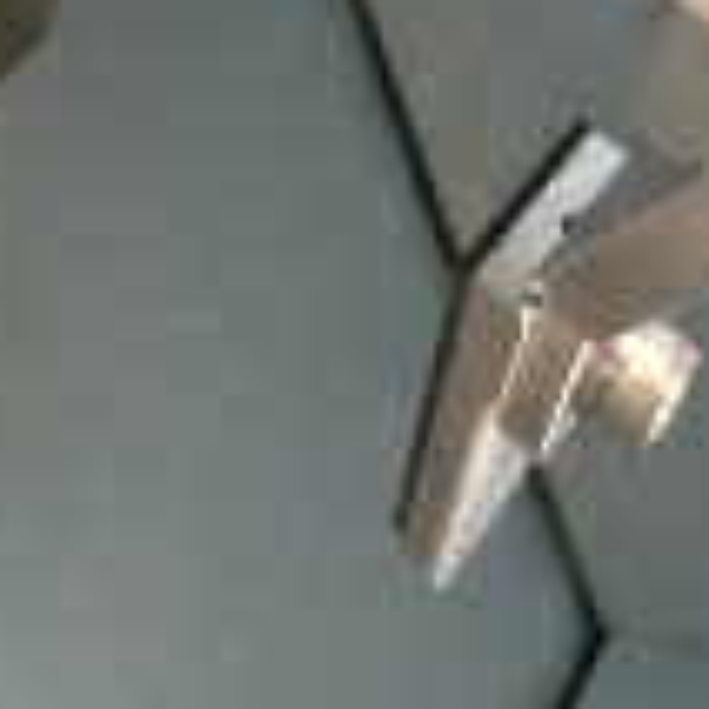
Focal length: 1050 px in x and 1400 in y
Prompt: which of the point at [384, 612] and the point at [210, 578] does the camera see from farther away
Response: The point at [384, 612]

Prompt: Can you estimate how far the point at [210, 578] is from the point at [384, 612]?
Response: Approximately 7.0 cm

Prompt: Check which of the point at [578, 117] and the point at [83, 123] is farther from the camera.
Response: The point at [578, 117]

